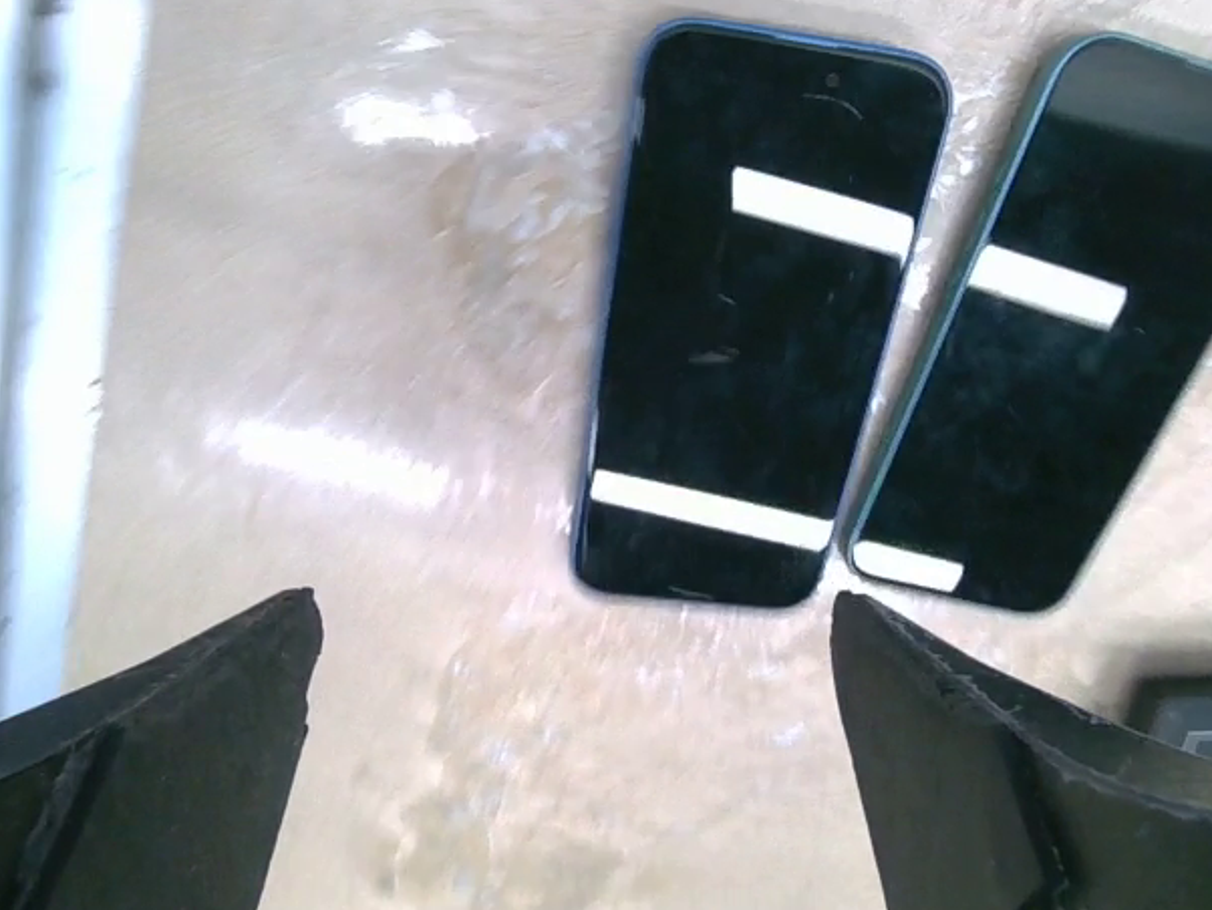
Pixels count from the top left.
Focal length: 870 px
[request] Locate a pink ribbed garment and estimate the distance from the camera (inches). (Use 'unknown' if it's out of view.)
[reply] unknown
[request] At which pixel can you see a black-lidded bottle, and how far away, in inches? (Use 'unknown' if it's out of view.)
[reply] unknown
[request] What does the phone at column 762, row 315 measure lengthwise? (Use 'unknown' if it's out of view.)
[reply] Approximately 5.8 inches.
